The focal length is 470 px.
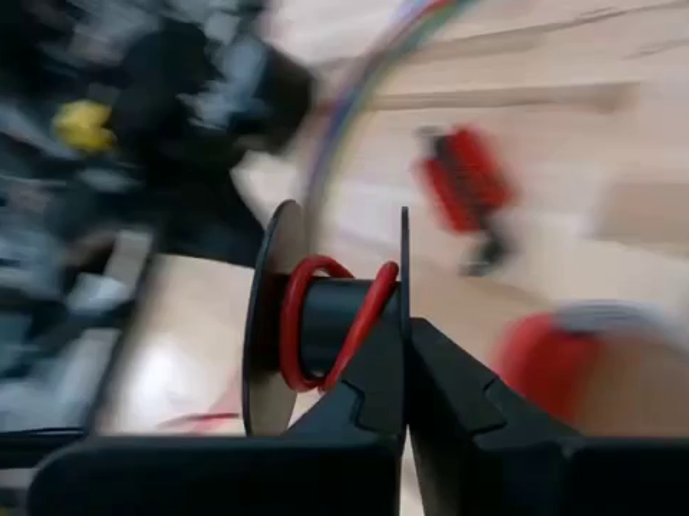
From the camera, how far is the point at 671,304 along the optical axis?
20.0 cm

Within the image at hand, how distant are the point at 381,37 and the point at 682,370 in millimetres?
352

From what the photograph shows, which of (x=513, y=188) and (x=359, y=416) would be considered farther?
(x=513, y=188)

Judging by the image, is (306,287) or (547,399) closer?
(306,287)

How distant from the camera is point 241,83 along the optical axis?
0.43 m

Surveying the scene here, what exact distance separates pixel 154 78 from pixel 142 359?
481 mm

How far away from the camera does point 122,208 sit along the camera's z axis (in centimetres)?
24.5

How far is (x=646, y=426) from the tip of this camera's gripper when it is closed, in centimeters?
15.5

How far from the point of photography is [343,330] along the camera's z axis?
0.12 metres

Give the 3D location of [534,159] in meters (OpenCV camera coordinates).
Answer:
(0.113, -0.058, 0.271)

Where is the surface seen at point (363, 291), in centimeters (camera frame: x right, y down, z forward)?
(0.5, 0.9, 12.3)

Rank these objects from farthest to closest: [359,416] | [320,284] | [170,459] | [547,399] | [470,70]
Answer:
[470,70] > [547,399] > [320,284] > [359,416] > [170,459]

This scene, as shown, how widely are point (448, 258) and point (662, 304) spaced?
124mm

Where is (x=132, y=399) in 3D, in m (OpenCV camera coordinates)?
(-0.271, 0.181, 0.609)

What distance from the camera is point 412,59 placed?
14.86 inches

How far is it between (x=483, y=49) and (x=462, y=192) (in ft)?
0.39

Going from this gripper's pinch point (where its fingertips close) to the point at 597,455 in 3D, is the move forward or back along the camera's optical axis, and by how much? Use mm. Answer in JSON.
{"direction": "back", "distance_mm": 72}

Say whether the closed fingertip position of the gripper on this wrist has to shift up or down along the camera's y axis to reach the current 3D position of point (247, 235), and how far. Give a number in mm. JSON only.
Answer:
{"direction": "up", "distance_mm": 30}

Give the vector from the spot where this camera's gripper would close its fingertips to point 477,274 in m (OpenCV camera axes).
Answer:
(0.065, -0.008, 0.170)

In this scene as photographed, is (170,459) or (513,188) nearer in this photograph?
(170,459)

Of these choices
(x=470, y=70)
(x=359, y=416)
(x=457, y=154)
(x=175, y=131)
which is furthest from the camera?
(x=470, y=70)

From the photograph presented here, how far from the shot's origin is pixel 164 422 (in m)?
0.53

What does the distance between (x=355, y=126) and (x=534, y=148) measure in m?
0.18

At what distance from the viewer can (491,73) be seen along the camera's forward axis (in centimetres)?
31.3

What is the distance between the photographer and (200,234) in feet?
0.88

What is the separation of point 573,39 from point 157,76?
237 mm

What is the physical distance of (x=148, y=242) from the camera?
0.867ft
